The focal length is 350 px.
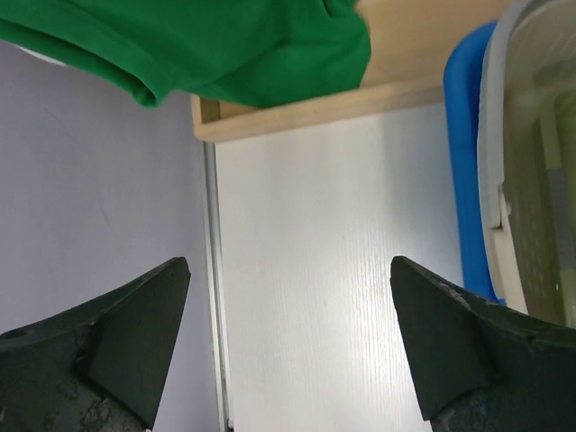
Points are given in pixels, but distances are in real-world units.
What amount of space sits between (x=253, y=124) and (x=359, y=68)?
5.80 inches

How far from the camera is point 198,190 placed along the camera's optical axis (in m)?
0.56

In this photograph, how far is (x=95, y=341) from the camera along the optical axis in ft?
0.26

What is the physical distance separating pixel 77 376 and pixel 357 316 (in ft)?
1.33

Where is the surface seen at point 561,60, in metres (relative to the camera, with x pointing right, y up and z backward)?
(0.215, 0.122, -0.271)

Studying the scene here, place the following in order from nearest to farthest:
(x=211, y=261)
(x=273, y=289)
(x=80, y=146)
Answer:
(x=80, y=146)
(x=273, y=289)
(x=211, y=261)

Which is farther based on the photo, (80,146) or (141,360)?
(80,146)

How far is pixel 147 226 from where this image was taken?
0.47 meters

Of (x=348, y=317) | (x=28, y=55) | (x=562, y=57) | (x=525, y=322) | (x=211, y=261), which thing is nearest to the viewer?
(x=525, y=322)

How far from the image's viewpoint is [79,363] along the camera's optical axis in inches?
2.87

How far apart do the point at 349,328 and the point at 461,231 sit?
0.22m

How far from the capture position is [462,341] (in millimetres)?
85

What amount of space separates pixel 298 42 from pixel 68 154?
0.986ft

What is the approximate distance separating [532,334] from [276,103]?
43.0cm

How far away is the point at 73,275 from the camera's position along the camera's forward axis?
368 millimetres

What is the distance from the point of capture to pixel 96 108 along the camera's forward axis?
40.8 cm

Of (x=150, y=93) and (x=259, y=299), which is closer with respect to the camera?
(x=150, y=93)

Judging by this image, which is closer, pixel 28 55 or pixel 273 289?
pixel 28 55

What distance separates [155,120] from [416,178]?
14.17 inches

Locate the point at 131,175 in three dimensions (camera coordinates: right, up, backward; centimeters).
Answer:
(-20.0, 5.2, -45.0)

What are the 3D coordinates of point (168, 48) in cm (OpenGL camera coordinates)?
(-10.0, 13.9, -29.2)

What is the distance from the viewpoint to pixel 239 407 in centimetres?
51.3

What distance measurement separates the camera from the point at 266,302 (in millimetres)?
495
